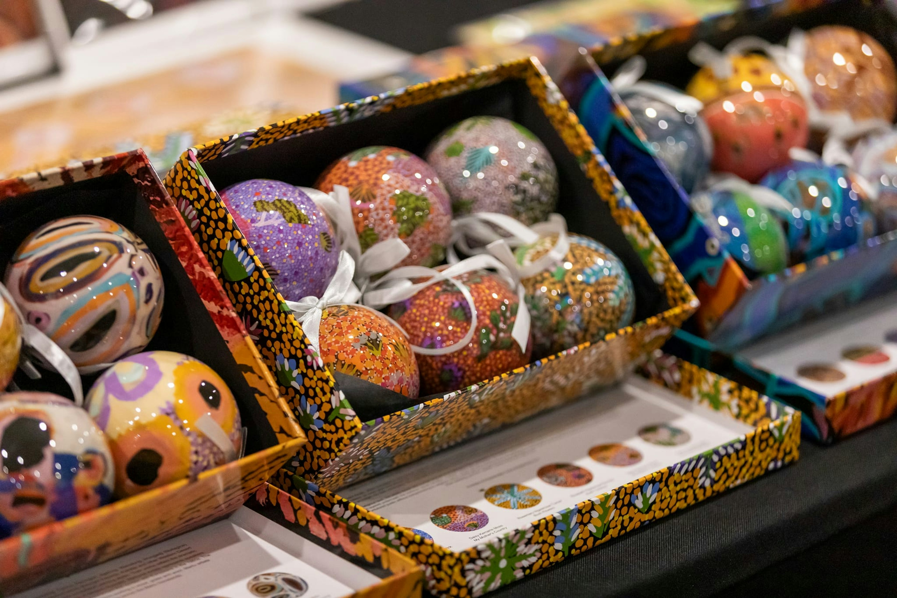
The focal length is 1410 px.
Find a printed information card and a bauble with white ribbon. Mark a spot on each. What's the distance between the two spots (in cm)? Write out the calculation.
Printed information card: pixel (543, 462), depth ≈ 79.8 cm
Bauble with white ribbon: pixel (559, 279), depth ≈ 80.2 cm
Difference in the image plane ≈ 10.4 cm
Depth difference = 80.2 - 79.8 = 0.4 cm
Total distance = sqrt(difference in the image plane^2 + depth difference^2) = sqrt(10.4^2 + 0.4^2) = 10.4 cm
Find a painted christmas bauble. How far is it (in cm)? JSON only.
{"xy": [161, 417], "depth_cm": 66.6}
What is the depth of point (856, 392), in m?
0.839
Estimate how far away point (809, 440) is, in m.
0.853
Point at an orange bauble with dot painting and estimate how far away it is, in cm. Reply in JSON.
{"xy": [455, 322], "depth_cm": 76.6}
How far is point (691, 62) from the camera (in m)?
1.028
